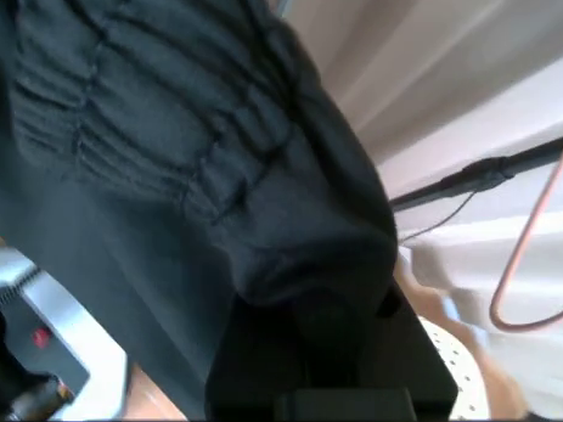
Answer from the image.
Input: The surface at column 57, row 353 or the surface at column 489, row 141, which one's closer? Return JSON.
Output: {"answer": "surface at column 489, row 141"}
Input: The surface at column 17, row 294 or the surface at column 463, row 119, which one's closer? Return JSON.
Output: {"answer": "surface at column 463, row 119"}
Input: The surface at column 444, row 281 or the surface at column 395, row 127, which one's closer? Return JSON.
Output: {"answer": "surface at column 395, row 127"}
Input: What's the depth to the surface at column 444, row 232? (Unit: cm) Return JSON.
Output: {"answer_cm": 97.8}
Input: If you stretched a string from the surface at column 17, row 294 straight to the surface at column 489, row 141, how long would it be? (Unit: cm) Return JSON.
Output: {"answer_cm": 103.0}
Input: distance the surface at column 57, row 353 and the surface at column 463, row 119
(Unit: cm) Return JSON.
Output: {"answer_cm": 94.4}
